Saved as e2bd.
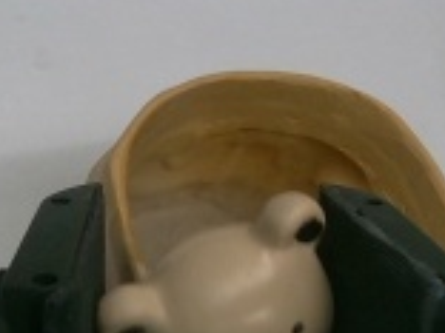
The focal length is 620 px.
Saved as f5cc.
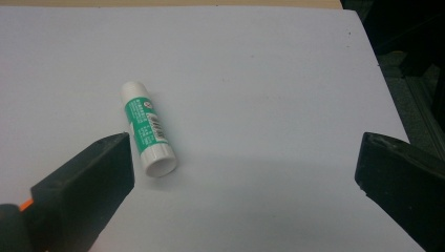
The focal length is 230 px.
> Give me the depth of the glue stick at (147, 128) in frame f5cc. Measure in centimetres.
It's roughly 18.3 centimetres from the lens.
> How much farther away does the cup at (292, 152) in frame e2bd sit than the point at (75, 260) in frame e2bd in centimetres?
by 7.1 centimetres
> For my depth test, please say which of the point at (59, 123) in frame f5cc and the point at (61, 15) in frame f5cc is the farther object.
Probably the point at (61, 15) in frame f5cc.
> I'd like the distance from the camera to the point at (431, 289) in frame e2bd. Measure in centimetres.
I'd estimate 7.9 centimetres.
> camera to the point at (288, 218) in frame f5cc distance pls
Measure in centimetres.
15.7 centimetres.
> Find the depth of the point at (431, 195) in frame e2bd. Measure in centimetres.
Roughly 12.4 centimetres from the viewpoint.
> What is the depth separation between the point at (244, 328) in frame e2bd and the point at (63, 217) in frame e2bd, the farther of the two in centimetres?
by 2.2 centimetres
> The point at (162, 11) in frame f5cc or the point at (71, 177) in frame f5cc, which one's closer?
The point at (71, 177) in frame f5cc is nearer the lens.
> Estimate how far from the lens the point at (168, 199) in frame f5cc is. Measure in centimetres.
Its depth is about 17.2 centimetres.
